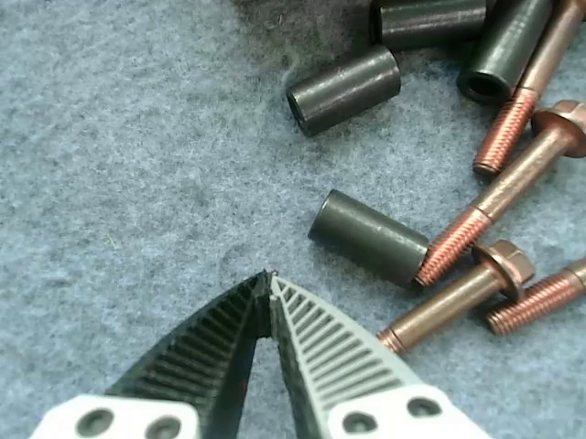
What's the distance from my viewpoint to the dark sleeve at <368, 236>? Use a full sentence. As far as I can tell, the dark sleeve at <368, 236> is 12.4 cm from the camera.
Are the camera and the grey counter at <111, 137> separated by more than 10 cm? yes
If you stretched a string from the surface at <85, 77> straight to the bolt at <499, 187>, how long would it be? Use a full sentence. distance from the surface at <85, 77> to the bolt at <499, 187> is roughly 14.6 cm
